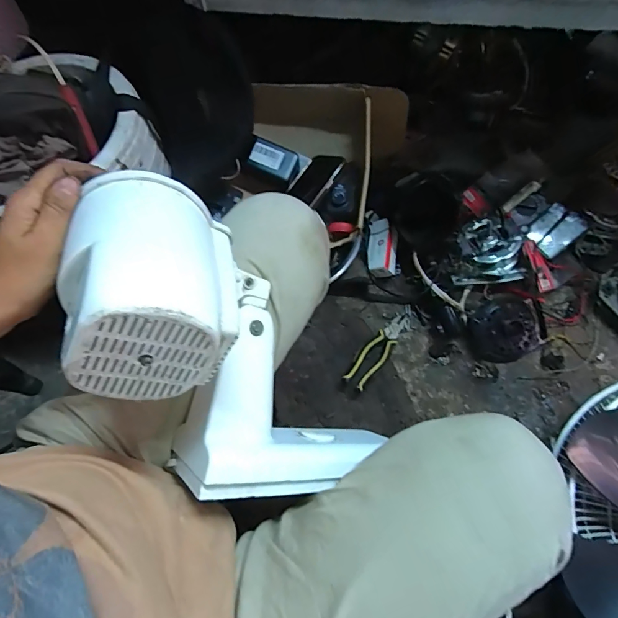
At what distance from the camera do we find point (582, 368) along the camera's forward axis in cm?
70.7

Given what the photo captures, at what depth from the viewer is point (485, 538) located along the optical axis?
0.877 feet

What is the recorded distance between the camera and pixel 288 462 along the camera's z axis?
1.174 feet

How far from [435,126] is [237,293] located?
24.30 inches

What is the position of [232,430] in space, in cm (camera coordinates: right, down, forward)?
(-6.7, 10.8, 33.9)

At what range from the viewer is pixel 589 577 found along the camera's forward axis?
1.591 feet

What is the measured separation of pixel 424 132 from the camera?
2.499 feet

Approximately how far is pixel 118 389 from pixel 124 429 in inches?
5.46

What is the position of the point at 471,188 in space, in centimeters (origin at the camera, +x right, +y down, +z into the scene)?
(33.6, -24.9, 79.4)

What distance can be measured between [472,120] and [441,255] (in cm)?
26.3

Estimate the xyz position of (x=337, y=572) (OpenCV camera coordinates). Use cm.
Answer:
(2.2, 20.4, 29.8)

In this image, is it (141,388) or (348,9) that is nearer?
(141,388)

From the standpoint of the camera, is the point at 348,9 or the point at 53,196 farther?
the point at 348,9

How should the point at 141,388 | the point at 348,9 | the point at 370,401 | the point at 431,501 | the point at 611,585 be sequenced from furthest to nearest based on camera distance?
the point at 370,401 → the point at 348,9 → the point at 611,585 → the point at 431,501 → the point at 141,388

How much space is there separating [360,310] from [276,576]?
0.52 metres

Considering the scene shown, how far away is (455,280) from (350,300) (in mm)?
209

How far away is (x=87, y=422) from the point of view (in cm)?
37.3

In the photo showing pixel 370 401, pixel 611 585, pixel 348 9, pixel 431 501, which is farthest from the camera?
pixel 370 401

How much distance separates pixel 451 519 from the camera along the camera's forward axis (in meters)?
0.28

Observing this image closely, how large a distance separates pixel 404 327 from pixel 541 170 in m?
0.42

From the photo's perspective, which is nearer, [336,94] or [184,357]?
[184,357]

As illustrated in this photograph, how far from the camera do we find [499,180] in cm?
77.9

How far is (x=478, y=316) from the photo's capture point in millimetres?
716
